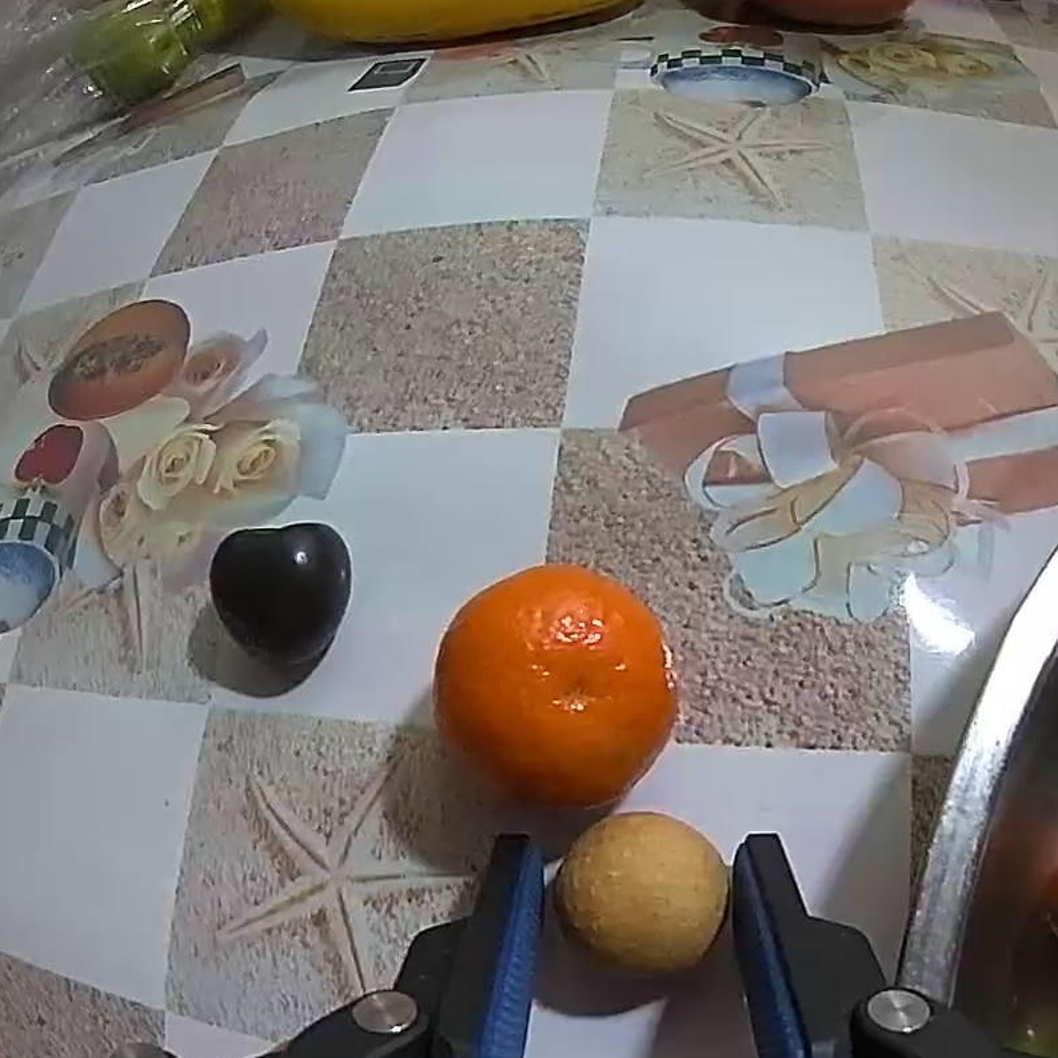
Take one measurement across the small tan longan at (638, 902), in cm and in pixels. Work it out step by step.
True size ~ 2.3 cm
Opposite edges: (625, 972), (657, 812)
Apparent size = sqrt((657 - 625)**2 + (972 - 812)**2) = 163 px
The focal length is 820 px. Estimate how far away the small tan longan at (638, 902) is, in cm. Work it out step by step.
Depth = focal length * true size / apparent size = 820 * 2.3 / 163 = 11.6 cm
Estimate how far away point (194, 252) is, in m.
0.20
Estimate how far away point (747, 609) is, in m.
0.14
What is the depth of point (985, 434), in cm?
15.2
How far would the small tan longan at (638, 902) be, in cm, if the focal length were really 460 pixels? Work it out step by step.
Depth = focal length * true size / apparent size = 460 * 2.3 / 163 = 6.5 cm
